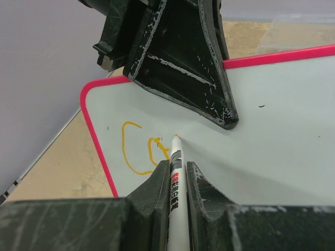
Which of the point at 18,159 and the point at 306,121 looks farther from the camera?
the point at 18,159

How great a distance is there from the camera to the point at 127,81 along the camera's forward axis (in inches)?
7.75

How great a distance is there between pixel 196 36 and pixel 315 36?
446mm

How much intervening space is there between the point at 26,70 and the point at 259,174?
0.59m

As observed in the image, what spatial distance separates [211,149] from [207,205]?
11.3 centimetres

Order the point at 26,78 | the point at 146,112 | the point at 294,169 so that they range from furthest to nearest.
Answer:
the point at 26,78 > the point at 146,112 > the point at 294,169

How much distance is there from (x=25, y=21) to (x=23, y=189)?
0.38 metres

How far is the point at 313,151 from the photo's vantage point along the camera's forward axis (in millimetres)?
153

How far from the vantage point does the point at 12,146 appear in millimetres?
587

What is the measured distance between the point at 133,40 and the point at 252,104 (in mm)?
92

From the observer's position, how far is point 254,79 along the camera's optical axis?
0.497 feet

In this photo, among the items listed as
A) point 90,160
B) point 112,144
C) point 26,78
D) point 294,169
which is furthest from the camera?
point 26,78

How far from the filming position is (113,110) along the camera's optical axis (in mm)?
215

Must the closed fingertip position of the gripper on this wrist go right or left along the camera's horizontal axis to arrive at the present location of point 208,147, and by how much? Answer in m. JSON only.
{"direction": "right", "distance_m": 0.026}

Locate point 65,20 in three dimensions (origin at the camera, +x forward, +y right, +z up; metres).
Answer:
(0.594, -0.258, 0.266)

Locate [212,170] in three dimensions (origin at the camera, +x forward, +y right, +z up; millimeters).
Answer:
(195, 39, -39)

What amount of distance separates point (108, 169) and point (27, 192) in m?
0.40

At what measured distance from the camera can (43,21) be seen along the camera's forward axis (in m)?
0.56

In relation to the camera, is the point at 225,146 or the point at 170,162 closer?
the point at 170,162

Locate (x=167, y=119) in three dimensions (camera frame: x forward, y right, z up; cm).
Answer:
(19.4, 0.1, 0.5)

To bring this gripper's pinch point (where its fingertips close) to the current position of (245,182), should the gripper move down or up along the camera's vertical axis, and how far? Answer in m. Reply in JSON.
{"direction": "down", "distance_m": 0.019}

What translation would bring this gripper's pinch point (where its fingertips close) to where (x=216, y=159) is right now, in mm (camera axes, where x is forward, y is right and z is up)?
(41, 33, -1)

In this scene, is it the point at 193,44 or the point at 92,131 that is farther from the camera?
the point at 92,131

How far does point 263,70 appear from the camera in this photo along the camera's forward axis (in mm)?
147

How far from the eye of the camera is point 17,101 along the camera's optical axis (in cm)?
56.5

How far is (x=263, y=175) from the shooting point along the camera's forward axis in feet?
0.58

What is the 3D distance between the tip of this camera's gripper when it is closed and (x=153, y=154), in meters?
0.07
